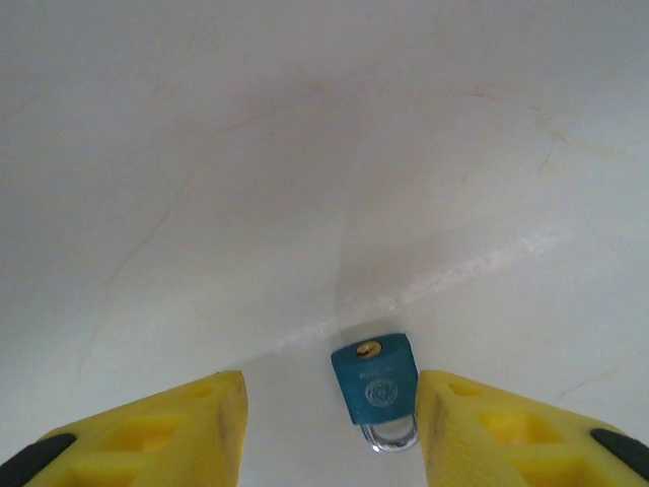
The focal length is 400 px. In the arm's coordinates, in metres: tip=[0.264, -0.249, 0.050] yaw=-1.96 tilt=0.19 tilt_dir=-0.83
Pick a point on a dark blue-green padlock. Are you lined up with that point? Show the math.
Dark blue-green padlock: pixel (375, 369)
Going straight down, the gripper lands at: (322, 326)
Offset right in the image ≈ 0.015 m
Offset up in the image ≈ -0.010 m
Image right, in the arm's axes = (cos(yaw), sin(yaw)) = (cos(-1.96), sin(-1.96)) = (-0.379, -0.925)
Image up, in the arm's axes = (-sin(yaw), cos(yaw)) = (0.925, -0.379)
Move = offset right × image right + offset up × image up = 0.015 × (-0.379, -0.925) + (-0.010) × (0.925, -0.379) = (-0.015, -0.010) m
Goal = tip + move = (0.264, -0.249) + (-0.015, -0.010) = (0.249, -0.259) m
Distance to move = √((-0.015)² + (-0.010)²) = 0.018 m
Lined up (within 0.02 m)? 0.018 < 0.02, so yes
